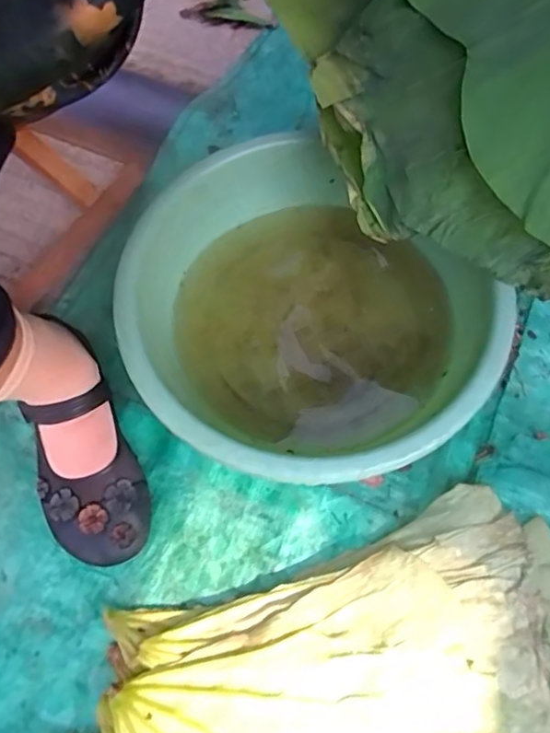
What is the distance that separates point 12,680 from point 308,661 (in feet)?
0.787

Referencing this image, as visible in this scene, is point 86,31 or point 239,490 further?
point 239,490

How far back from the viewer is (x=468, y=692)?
1.431 feet

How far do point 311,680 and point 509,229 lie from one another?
1.222 ft

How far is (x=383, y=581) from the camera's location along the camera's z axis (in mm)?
471

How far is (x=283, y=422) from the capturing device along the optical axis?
0.548 metres

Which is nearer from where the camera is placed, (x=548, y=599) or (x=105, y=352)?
(x=548, y=599)

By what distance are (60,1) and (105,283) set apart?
417 millimetres

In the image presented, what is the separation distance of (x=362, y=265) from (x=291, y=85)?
30.2cm

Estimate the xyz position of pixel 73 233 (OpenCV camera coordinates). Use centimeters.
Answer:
(-22.4, -15.1, 63.3)

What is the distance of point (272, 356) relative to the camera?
576 mm

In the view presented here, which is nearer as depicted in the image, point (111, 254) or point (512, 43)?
point (512, 43)

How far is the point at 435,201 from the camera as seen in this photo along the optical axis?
1.404 feet

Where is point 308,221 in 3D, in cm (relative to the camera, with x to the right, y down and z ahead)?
(3.8, -16.3, 61.8)

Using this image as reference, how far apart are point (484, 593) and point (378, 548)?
0.091m

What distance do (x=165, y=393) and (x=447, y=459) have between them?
259mm

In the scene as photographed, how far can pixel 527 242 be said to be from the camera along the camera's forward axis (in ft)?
1.380

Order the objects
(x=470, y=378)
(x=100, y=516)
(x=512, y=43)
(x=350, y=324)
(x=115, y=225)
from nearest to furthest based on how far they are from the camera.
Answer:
1. (x=512, y=43)
2. (x=470, y=378)
3. (x=100, y=516)
4. (x=350, y=324)
5. (x=115, y=225)

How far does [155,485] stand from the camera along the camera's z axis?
0.536 meters

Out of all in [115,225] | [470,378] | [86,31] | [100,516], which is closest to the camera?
[86,31]

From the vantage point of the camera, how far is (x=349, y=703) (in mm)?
429

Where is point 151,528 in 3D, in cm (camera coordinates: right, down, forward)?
(-10.9, 14.2, 52.3)

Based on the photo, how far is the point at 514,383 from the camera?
0.552 meters
